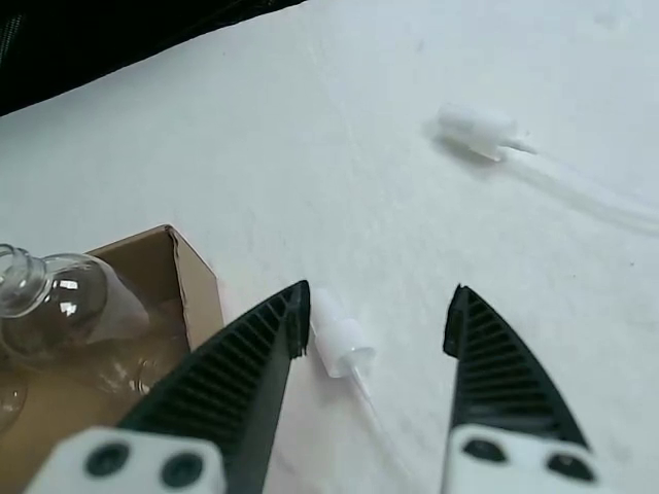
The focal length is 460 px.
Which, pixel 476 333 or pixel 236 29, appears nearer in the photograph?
pixel 476 333

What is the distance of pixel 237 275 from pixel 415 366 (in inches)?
4.52

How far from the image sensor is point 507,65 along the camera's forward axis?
0.33 metres

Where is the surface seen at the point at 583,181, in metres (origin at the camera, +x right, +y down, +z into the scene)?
(0.137, -0.037, 0.260)

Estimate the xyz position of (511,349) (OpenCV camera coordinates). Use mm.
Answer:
(38, 22, 102)

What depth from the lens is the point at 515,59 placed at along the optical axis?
33.2 cm

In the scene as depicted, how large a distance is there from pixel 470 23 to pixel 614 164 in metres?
0.17

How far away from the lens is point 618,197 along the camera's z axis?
251 mm

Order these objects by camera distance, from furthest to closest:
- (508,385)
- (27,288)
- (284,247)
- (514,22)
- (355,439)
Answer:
(514,22) → (284,247) → (355,439) → (27,288) → (508,385)

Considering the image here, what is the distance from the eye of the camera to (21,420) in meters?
0.25

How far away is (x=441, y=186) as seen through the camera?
27.8 centimetres

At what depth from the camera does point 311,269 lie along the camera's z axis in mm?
262

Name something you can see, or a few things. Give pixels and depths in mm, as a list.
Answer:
- tube [476, 129]: 291 mm

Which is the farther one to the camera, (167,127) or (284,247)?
(167,127)

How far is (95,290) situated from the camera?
0.17 meters

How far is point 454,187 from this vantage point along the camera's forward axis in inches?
10.85

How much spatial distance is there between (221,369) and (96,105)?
38.8cm

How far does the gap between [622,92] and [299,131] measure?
212 millimetres
